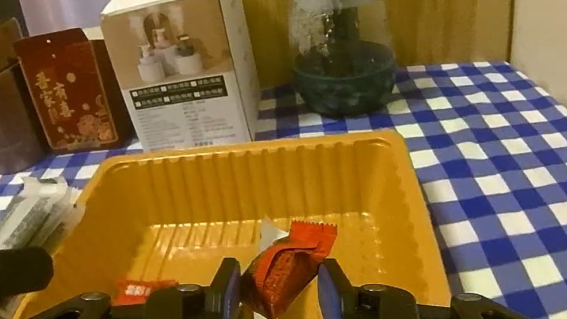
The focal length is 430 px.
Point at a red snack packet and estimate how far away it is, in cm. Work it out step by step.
Pixel: (283, 274)
Edges: (250, 308), (323, 223)
Apparent size = √((323 - 250)² + (308 - 223)²) = 112 px
True size ≈ 3.9 cm
Depth = focal length · true size / apparent size = 430 · 3.9 / 112 = 15.0 cm
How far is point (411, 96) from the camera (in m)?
0.539
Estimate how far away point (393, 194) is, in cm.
31.3
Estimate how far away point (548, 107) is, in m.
0.473
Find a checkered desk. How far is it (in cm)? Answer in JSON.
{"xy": [539, 182], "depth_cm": 36.5}
